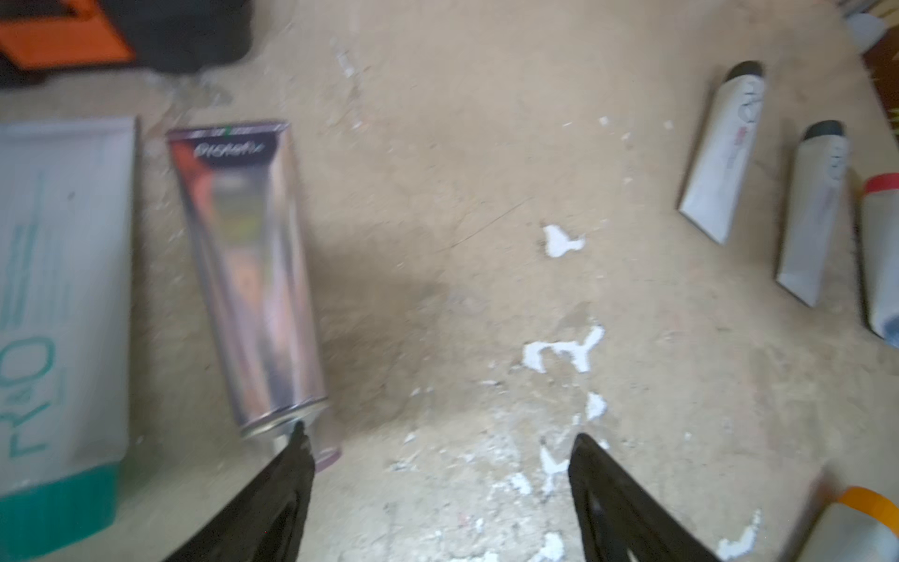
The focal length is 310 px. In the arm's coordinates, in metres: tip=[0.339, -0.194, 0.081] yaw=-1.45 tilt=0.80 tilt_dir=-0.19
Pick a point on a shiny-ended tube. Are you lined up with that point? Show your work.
Shiny-ended tube: at (235, 165)
Going straight down, the gripper lands at: (405, 421)
Offset right in the picture ~ -0.089 m
Offset up in the picture ~ 0.113 m
Picture right, in the arm's axes = (cos(yaw), sin(yaw)) = (cos(-1.45), sin(-1.45)) = (0.121, -0.993)
Picture up, in the arm's axes = (-sin(yaw), cos(yaw)) = (0.993, 0.121)
Move = offset right * picture right + offset up * picture up = -0.089 * (0.121, -0.993) + 0.113 * (0.993, 0.121) = (0.101, 0.102) m
Target = tip + move = (0.339, -0.194) + (0.101, 0.102) = (0.440, -0.092) m
Length of the move = sqrt(0.101**2 + 0.102**2) = 0.144 m
Lined up (within 0.02 m)? 0.144 >= 0.02, so no
